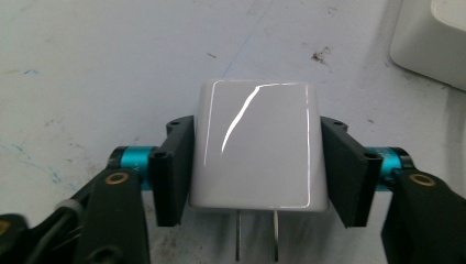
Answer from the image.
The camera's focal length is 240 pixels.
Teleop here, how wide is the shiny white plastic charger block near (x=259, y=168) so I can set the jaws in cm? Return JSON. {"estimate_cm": 4.5}
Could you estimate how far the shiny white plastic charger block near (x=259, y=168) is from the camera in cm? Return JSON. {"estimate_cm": 8.1}
